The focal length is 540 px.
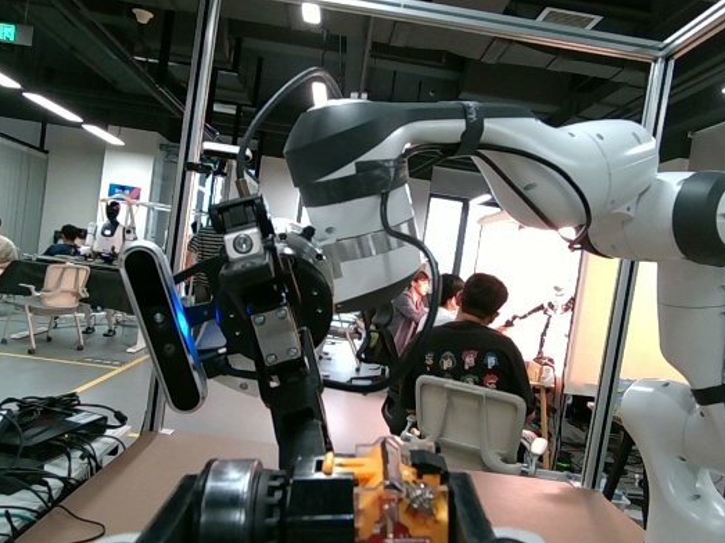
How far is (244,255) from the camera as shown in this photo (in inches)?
12.88

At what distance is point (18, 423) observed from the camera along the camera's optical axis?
1.120 m

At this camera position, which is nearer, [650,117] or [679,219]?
[679,219]

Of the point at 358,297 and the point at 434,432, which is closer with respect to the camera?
the point at 358,297

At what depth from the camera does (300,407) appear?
0.352 m

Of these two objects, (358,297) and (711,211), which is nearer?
(358,297)

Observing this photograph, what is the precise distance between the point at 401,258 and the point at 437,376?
1695mm

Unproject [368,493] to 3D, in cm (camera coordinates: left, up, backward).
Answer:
(-0.1, -5.8, -13.6)

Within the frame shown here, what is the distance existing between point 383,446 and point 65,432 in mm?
1234

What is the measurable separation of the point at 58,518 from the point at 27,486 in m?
0.123

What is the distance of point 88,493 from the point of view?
3.274 ft

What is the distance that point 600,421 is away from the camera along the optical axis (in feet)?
4.541

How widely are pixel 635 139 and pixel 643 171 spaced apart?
3.5 cm

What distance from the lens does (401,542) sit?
13.4 cm

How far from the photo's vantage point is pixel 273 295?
0.337 metres

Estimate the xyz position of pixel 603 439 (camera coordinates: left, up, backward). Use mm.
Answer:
(-636, -444, -1391)

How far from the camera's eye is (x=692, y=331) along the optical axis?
662 millimetres

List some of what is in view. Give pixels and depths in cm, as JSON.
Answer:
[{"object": "switch", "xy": [394, 536], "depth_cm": 13.5}]
